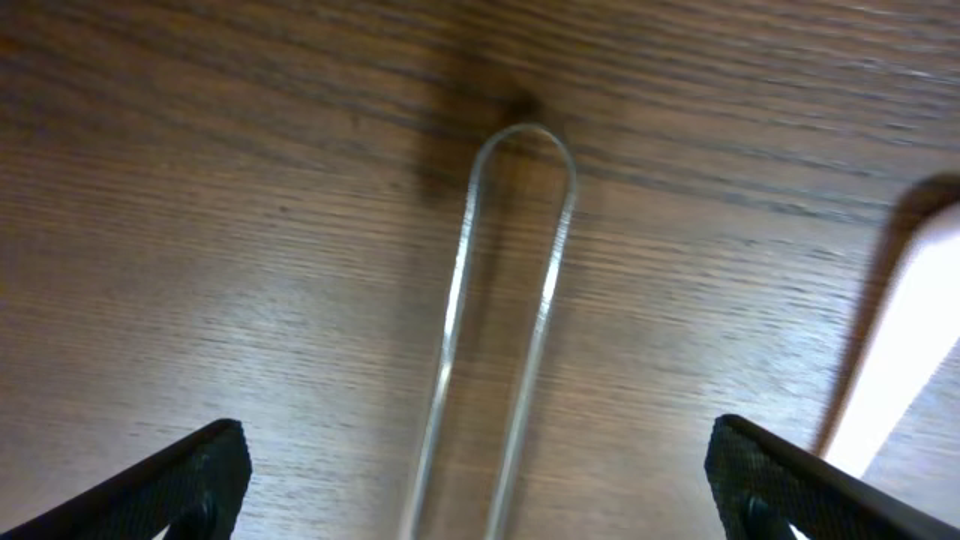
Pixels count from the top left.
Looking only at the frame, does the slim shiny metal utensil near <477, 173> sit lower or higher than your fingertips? higher
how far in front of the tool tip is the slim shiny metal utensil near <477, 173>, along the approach 4.7cm
